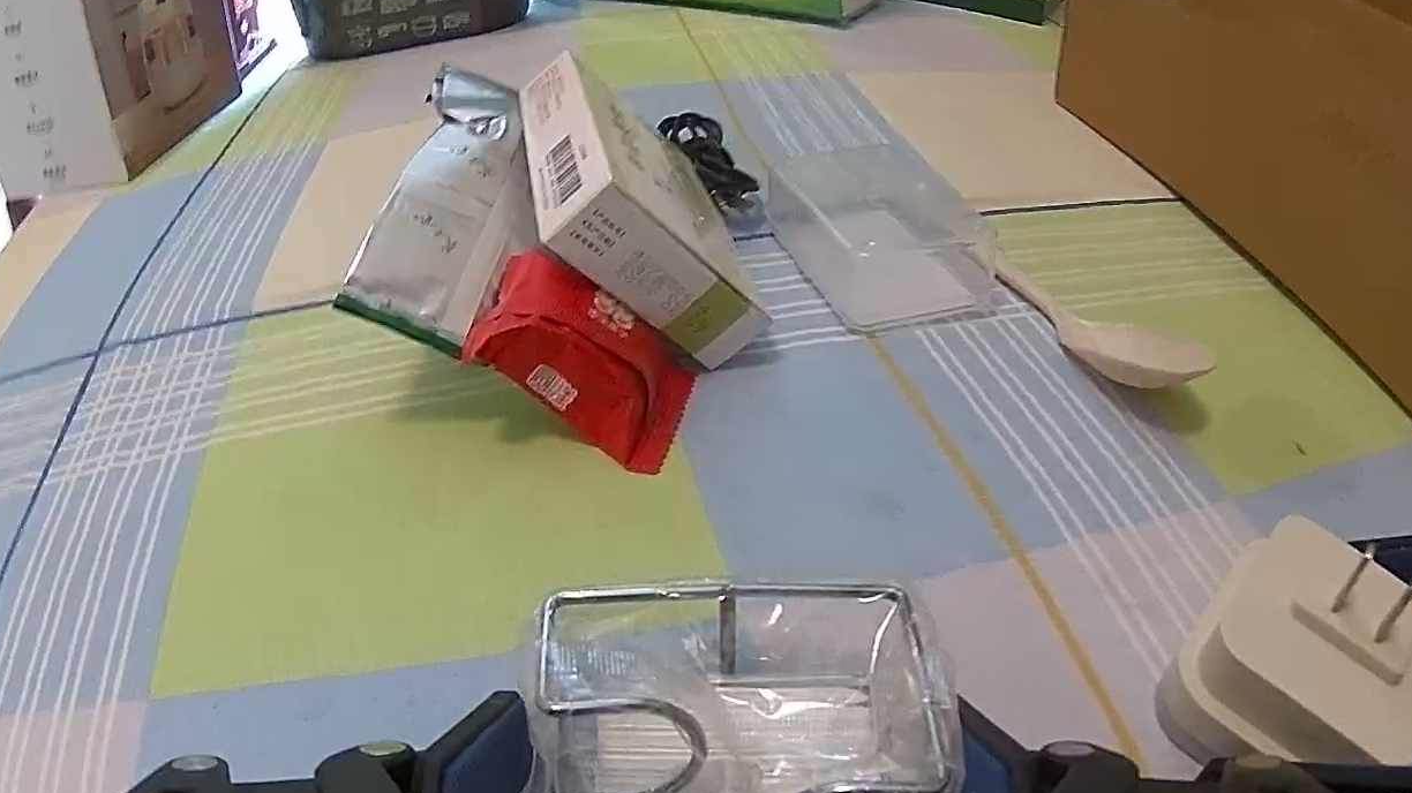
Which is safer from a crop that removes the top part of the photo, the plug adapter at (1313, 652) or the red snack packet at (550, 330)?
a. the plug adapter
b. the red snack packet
a
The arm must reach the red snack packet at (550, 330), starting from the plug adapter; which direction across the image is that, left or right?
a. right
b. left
b
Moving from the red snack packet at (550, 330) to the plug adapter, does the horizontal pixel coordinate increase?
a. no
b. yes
b
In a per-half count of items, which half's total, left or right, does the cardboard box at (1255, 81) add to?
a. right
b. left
a
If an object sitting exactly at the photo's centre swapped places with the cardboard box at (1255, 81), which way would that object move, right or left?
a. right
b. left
a
